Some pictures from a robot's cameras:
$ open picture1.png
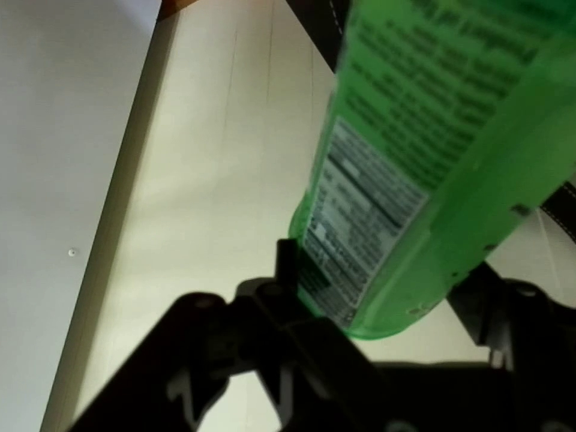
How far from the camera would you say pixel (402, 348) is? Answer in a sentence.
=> That's 43.5 centimeters.
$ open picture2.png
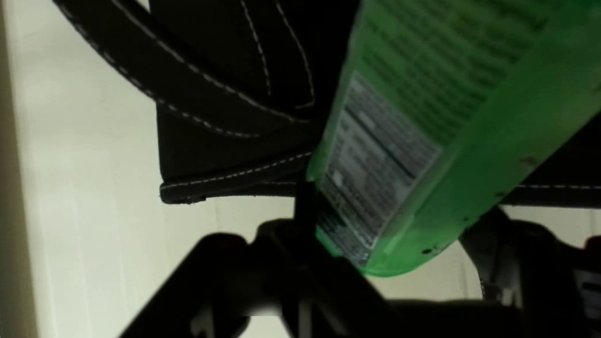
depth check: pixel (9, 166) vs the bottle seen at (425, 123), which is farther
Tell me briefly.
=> Farther: pixel (9, 166)
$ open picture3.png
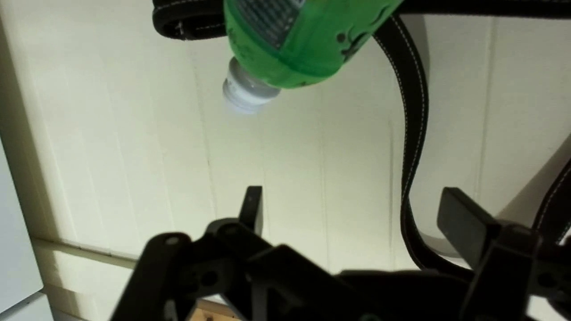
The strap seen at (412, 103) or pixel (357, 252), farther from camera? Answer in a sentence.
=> Pixel (357, 252) is the farther one.
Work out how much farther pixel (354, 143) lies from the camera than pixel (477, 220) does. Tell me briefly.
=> 24.0 centimeters behind.
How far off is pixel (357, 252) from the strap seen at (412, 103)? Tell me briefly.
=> Roughly 19.0 centimeters.
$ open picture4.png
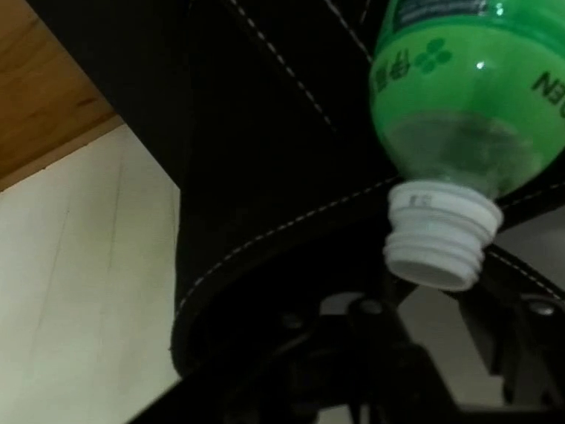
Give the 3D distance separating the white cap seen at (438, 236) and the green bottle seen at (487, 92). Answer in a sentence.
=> I'd say 4.0 centimeters.
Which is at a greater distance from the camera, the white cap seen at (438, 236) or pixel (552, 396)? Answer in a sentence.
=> The farther one is the white cap seen at (438, 236).
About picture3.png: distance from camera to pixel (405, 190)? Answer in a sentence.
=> It's about 34.7 centimeters away.
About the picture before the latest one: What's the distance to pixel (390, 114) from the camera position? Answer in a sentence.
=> It's about 34.7 centimeters away.
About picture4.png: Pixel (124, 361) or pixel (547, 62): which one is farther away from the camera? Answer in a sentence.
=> That's pixel (124, 361).
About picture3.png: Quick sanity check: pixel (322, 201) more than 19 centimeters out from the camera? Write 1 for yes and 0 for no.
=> 1
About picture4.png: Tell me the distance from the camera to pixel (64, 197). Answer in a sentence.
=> It's about 82.3 centimeters away.
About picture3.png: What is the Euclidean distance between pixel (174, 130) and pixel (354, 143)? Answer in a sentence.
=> I get 24.9 centimeters.
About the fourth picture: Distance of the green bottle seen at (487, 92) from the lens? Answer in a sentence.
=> It's 14.1 centimeters away.
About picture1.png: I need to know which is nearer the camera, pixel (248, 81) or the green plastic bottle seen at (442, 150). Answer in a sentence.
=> It looks like the green plastic bottle seen at (442, 150) is nearer.
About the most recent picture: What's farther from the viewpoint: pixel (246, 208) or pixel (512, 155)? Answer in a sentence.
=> Pixel (246, 208) lies farther out.
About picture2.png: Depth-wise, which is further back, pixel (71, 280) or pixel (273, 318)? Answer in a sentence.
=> Pixel (71, 280) is the more distant one.
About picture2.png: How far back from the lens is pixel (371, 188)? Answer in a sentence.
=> It's roughly 11.4 centimeters from the lens.
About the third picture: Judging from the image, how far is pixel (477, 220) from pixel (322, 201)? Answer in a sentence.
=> The distance is about 27.5 centimeters.
